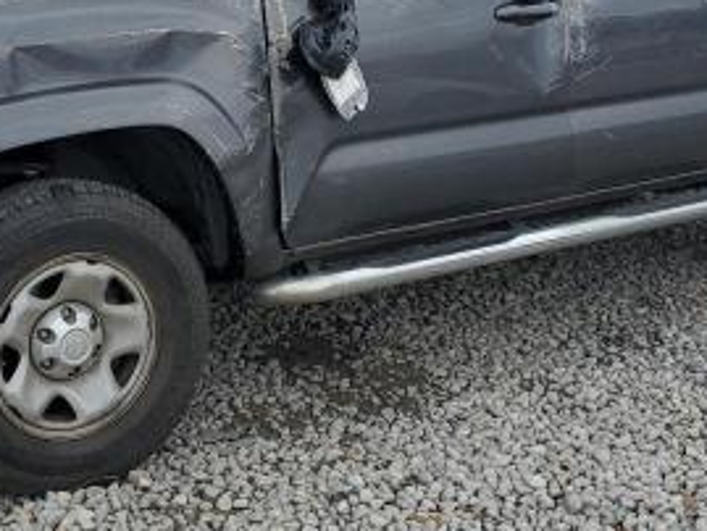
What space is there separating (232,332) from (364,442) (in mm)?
909

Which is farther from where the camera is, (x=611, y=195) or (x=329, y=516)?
(x=611, y=195)

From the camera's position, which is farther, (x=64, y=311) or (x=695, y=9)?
(x=695, y=9)

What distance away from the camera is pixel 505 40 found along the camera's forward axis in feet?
12.2

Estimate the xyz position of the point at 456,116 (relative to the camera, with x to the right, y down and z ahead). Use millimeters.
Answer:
(312, -455, 3681)

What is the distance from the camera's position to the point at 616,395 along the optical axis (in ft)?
13.2

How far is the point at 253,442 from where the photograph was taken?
3.61 meters

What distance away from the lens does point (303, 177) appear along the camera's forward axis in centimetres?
340

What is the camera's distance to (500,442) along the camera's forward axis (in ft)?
12.0

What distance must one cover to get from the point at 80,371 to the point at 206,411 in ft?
2.25

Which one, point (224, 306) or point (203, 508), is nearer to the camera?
point (203, 508)

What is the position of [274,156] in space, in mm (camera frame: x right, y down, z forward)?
(-220, -304, 3329)

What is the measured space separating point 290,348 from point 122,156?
3.77 ft

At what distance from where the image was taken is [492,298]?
4.77 meters

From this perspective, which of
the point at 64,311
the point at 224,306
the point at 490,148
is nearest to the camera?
the point at 64,311

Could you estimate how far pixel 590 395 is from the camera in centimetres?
400

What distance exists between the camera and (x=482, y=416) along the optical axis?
383 cm

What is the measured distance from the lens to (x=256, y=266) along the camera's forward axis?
3.46 metres

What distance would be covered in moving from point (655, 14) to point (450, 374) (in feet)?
4.55

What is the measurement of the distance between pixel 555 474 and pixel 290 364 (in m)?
1.03

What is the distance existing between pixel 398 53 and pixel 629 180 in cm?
111

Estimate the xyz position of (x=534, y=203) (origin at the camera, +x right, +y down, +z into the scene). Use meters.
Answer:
(0.59, -0.21, 4.00)

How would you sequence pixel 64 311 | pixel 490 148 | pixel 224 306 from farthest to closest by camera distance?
pixel 224 306 → pixel 490 148 → pixel 64 311
